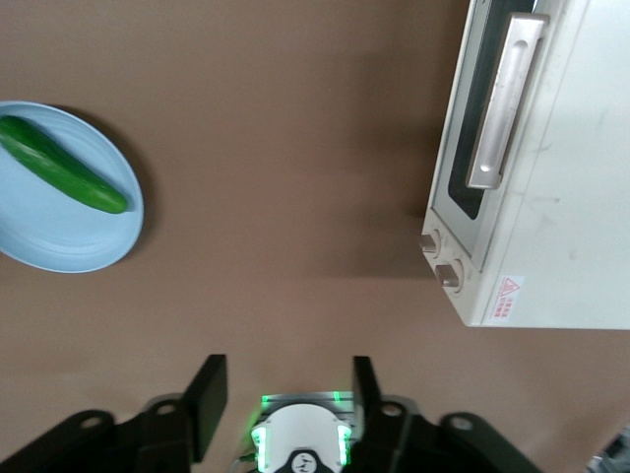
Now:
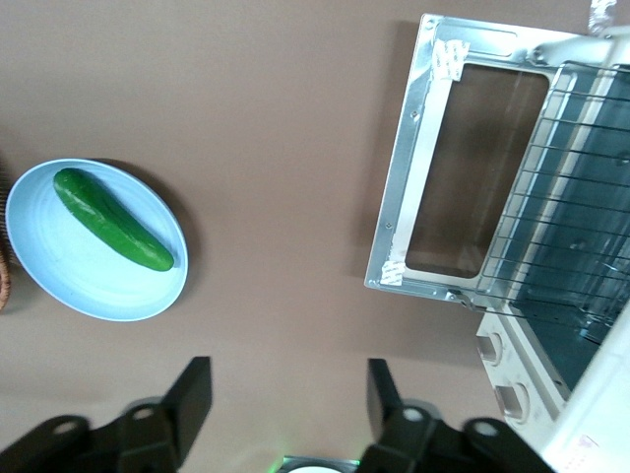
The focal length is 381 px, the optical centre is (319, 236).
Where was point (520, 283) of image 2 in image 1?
[450, 182]
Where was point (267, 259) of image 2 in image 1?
[219, 193]
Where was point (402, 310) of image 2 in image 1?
[352, 230]
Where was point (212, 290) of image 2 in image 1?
[170, 232]
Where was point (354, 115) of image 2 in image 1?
[284, 39]
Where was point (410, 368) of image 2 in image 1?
[368, 287]
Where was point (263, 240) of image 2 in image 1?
[213, 174]
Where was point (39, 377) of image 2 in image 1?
[2, 352]
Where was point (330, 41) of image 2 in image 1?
out of view
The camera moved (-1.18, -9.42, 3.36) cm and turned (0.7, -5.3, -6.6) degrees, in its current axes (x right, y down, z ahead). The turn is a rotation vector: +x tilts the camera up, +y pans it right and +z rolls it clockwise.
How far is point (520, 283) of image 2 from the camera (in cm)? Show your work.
Match in image 1: (450, 182)
Lens distortion: small
Corrected for the turn = (450, 182) rotated by (-0.7, 5.3, 6.6) degrees = (496, 203)
Shift in y = 203 - 283 = -80 px
Pixels from centre = 203 - 236 = -33 px
Depth = (focal length * move down - pixels from centre * move ahead) / shift = (381 * (-9.42) - (-33) * 3.36) / (-80) = (-3589.02 - (-110.88)) / (-80) = -3478.14 / (-80) = 43.5 cm
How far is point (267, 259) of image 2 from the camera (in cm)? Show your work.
Match in image 1: (219, 193)
Lens distortion: small
Corrected for the turn = (219, 193) rotated by (-0.7, 5.3, 6.6) degrees = (261, 189)
Shift in y = 189 - 259 = -70 px
Pixels from centre = 189 - 236 = -47 px
Depth = (focal length * move down - pixels from centre * move ahead) / shift = (381 * (-9.42) - (-47) * 3.36) / (-70) = (-3589.02 - (-157.92)) / (-70) = -3431.1 / (-70) = 49.0 cm
